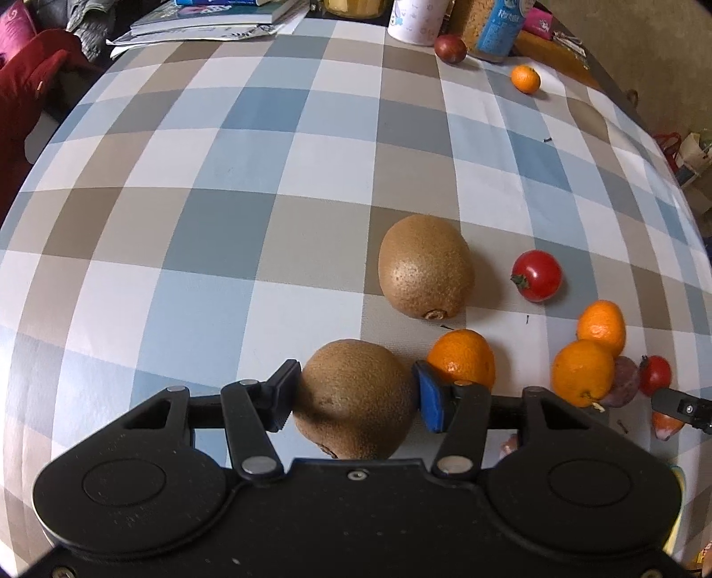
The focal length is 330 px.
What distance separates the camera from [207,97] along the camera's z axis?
0.799ft

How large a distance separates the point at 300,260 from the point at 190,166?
0.118 meters

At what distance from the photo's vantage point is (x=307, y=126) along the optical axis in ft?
0.781

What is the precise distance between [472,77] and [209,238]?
0.330 meters

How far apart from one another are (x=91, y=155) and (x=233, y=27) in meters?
0.241

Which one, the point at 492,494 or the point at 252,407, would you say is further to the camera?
the point at 252,407

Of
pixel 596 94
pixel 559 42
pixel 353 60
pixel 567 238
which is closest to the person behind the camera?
pixel 567 238

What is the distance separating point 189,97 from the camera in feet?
0.794

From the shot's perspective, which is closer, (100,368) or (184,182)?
(100,368)

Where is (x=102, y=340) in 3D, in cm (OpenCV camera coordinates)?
(-15.7, 3.1, 15.7)

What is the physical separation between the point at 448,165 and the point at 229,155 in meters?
0.167

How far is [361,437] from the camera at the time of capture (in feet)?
0.372

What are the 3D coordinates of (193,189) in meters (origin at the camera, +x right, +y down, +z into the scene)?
(-0.115, -0.070, 0.204)

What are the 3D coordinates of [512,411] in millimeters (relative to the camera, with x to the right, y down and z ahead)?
(48, 38, 90)

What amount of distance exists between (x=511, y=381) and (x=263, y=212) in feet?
0.617

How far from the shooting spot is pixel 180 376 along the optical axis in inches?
6.25

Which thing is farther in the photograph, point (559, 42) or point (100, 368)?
point (559, 42)

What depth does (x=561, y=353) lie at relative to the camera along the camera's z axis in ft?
0.556

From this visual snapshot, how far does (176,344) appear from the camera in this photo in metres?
0.165

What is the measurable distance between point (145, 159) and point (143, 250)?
89 millimetres

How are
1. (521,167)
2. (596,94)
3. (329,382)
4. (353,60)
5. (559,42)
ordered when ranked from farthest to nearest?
1. (559,42)
2. (596,94)
3. (353,60)
4. (521,167)
5. (329,382)

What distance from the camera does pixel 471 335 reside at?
15.6 cm

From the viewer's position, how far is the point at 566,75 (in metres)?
0.346
